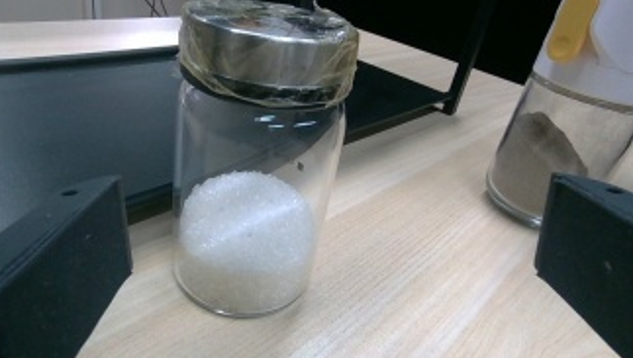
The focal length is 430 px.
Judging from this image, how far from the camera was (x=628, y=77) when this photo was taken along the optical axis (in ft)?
0.553

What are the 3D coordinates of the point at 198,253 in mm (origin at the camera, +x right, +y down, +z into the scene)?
(-36, 23, 131)

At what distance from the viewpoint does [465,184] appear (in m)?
0.247

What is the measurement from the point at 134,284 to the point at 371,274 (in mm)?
87

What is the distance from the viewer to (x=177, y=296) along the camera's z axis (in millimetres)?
143

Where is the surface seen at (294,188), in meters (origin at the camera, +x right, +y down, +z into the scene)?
(-0.006, 0.003, 0.119)

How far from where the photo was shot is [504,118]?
1.187 ft

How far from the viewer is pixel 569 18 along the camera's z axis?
0.167m

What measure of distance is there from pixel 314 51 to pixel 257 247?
5.9 cm

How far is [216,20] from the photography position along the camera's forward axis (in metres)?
0.101

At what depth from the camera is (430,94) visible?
33.2 cm

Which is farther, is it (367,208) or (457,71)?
(457,71)

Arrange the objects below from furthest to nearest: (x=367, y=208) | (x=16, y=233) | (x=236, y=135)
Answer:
(x=367, y=208) > (x=236, y=135) > (x=16, y=233)

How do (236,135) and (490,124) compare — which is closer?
(236,135)

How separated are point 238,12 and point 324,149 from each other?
0.144ft

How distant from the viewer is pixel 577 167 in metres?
0.196

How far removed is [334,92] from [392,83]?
10.14 inches

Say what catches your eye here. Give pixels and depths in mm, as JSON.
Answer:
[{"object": "jar", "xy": [257, 157], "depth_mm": 111}]
